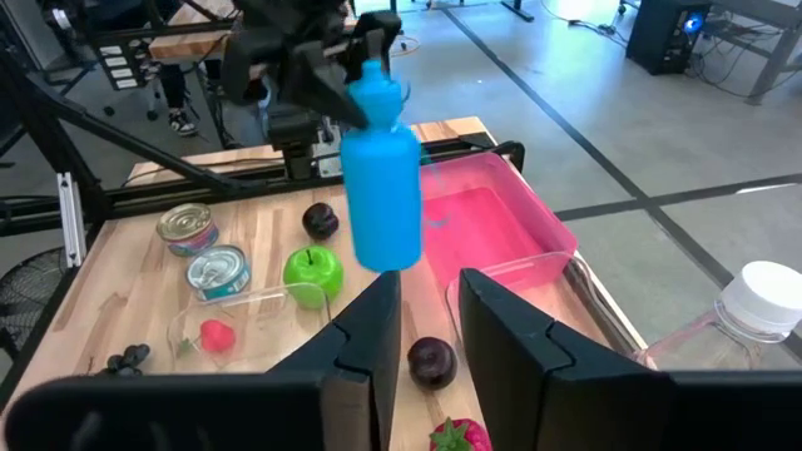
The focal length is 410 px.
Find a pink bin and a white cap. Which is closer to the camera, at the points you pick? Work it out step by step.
Pink bin: at (491, 226), depth ≈ 67.1 cm
White cap: at (761, 296), depth ≈ 19.3 cm
Compare the depths: 19.3 < 67.1
Closer: white cap
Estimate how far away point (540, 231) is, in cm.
61.8
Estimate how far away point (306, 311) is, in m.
0.560
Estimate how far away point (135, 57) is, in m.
1.567
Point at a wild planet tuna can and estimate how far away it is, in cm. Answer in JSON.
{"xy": [188, 232], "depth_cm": 63.0}
